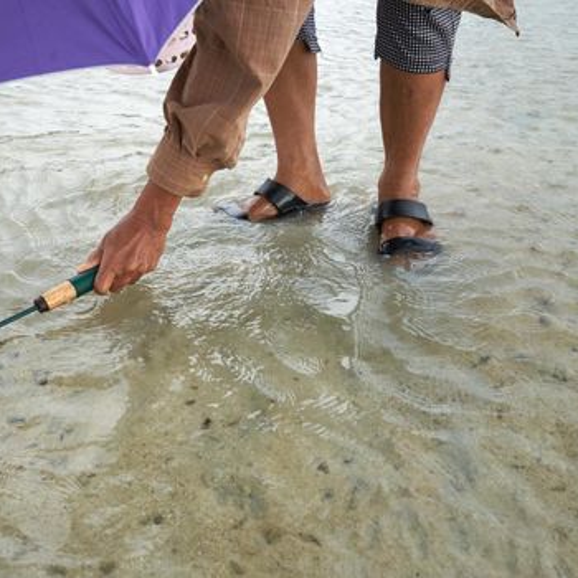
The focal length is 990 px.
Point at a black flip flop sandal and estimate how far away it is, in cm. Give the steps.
Pixel: (274, 198)
Edges: (217, 207), (327, 203)
Size in the image = sqrt((327 - 217)^2 + (207 - 203)^2) = 110 px
Actual size: about 24.0 cm
Distance from the camera = focal length * actual size / size in the image = 990 * 24.0 / 110 = 216.0 cm
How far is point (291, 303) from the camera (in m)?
1.849
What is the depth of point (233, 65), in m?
1.450
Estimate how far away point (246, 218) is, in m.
2.154
